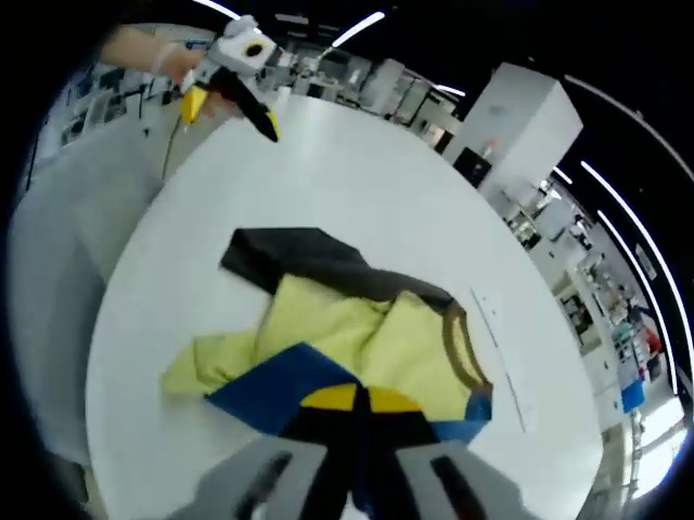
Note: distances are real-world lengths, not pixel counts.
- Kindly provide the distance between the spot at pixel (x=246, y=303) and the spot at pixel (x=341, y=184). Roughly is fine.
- 34 centimeters
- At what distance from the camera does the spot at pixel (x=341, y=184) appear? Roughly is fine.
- 46 centimeters
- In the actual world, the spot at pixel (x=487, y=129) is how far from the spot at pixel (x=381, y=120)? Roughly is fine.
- 176 centimeters
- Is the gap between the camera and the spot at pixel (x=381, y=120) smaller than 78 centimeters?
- no
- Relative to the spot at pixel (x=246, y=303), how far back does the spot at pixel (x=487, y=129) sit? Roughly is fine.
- 187 centimeters
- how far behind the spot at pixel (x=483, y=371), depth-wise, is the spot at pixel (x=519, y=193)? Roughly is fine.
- 168 centimeters
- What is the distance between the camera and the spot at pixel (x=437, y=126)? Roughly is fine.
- 473 centimeters
